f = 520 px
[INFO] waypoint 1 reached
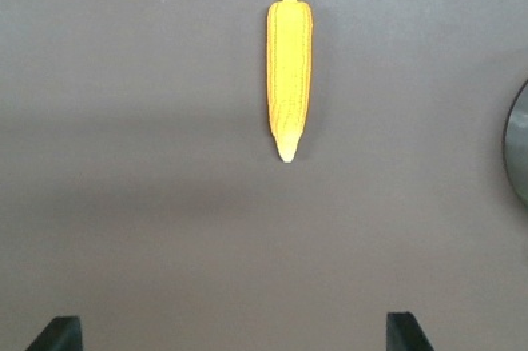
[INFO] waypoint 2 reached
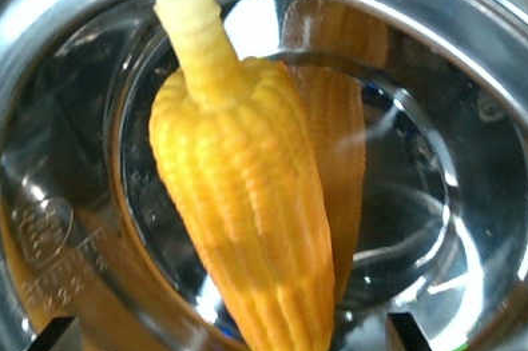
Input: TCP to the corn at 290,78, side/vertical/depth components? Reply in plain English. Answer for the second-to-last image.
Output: 3.6 cm right, 7.2 cm up and 41.1 cm forward.
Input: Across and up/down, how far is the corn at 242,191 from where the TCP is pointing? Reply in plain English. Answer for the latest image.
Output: 0.2 cm right and 4.3 cm up should do it.
